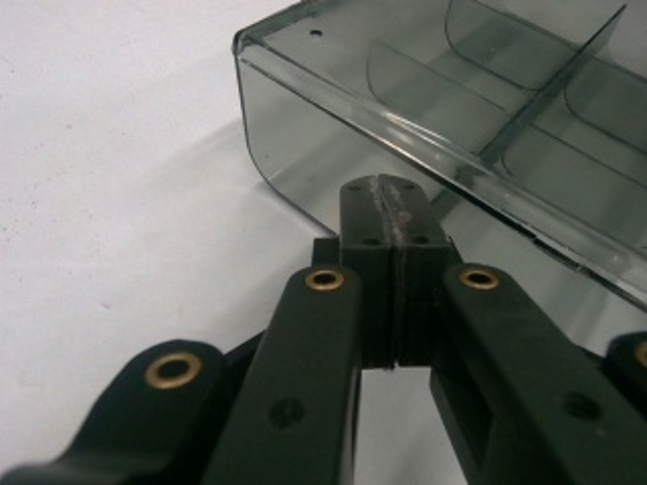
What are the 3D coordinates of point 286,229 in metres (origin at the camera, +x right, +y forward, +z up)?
(-0.011, 0.140, 0.004)

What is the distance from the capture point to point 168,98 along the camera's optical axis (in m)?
0.172

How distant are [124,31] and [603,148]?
0.207 meters

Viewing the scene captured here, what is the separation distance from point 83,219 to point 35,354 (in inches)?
1.67

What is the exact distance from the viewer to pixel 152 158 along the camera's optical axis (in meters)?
0.154

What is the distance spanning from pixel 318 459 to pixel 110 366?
85mm

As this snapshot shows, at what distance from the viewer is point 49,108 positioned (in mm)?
165

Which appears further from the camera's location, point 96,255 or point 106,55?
point 106,55

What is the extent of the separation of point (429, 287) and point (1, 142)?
0.152m

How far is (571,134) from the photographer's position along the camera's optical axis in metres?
0.170

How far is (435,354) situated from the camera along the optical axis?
0.270ft

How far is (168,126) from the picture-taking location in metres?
0.163

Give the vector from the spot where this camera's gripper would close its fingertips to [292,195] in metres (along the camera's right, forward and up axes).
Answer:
(-0.022, 0.036, 0.011)

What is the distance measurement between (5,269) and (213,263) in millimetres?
56

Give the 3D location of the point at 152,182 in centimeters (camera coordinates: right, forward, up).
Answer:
(-5.5, 14.7, 1.9)

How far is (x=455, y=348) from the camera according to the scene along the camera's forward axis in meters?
0.073

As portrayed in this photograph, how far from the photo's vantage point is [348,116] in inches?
4.33

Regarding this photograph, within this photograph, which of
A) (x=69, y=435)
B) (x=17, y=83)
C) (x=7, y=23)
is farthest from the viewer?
(x=7, y=23)

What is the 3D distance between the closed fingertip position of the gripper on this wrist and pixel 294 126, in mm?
37

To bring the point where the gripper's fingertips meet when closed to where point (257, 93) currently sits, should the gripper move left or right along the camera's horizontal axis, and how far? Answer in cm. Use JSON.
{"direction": "left", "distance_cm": 3.0}

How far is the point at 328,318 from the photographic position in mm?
68

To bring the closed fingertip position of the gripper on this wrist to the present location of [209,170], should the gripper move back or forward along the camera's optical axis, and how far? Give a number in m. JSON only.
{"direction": "forward", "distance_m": 0.045}

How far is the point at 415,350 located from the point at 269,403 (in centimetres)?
3.9

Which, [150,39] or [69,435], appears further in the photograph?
[150,39]

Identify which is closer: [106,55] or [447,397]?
[447,397]

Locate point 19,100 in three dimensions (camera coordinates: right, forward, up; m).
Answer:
(-0.110, 0.166, 0.052)

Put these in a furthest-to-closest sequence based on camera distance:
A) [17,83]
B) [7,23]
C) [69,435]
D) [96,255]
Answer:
[7,23]
[17,83]
[96,255]
[69,435]
